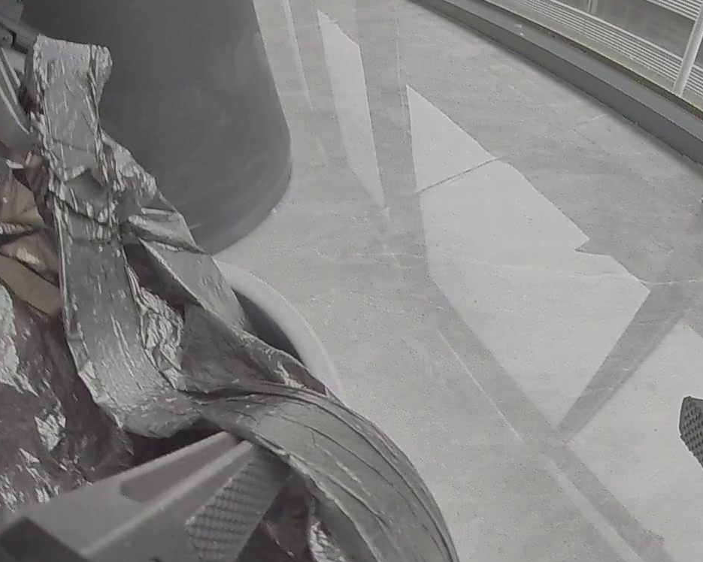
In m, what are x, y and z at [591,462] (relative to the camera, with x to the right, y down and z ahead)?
(0.201, 0.175, 0.296)

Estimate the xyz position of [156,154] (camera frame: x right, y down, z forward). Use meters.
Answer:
(-0.216, -0.125, 0.408)

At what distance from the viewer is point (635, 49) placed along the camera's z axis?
51.1cm

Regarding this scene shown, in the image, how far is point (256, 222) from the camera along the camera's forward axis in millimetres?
563

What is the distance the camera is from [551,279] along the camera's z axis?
409mm

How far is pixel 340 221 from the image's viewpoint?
54.0cm

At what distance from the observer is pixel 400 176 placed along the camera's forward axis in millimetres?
567

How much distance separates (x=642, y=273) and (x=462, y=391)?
0.262m

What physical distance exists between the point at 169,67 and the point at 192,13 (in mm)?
58

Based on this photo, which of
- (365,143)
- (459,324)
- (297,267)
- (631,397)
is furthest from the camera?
(365,143)

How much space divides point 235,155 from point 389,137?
274 mm

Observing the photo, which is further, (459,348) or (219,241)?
(219,241)

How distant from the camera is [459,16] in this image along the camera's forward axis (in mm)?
877

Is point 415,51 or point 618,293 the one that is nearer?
point 618,293

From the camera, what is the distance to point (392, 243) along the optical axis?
49.7 cm

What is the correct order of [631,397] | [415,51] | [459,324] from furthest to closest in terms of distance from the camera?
[415,51] → [459,324] → [631,397]

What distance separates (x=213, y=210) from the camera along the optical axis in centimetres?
49.7

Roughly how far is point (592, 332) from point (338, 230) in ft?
1.123

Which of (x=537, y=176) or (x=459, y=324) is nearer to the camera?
(x=459, y=324)

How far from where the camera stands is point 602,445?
0.299 m

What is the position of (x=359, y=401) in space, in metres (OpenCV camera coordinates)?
(0.005, 0.119, 0.393)

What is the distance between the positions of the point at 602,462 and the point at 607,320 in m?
0.154

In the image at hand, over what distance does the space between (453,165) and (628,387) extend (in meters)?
0.396
